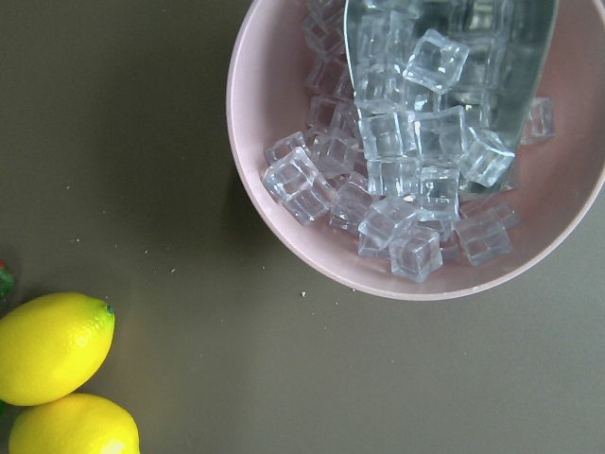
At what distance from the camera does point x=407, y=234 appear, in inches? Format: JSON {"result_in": 9.7}
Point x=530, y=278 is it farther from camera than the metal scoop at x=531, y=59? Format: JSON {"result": true}
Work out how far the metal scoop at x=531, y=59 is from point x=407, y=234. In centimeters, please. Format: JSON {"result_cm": 10.7}
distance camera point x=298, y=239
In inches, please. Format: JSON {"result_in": 9.5}
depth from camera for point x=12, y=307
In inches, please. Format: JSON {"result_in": 13.0}
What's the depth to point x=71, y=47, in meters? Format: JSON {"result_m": 0.316}
